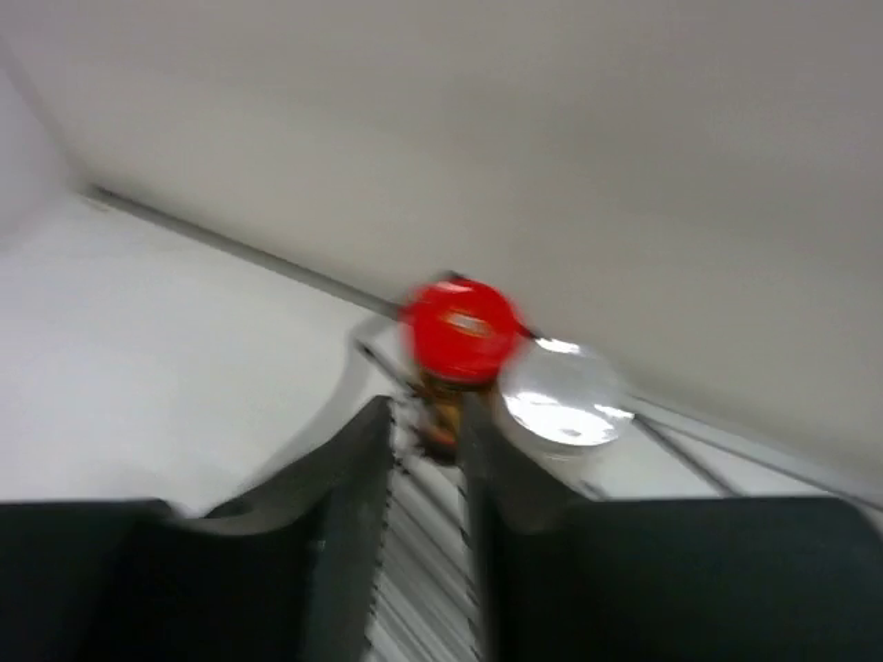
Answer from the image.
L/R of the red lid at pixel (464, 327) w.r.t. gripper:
right
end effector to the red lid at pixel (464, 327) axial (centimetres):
10.5
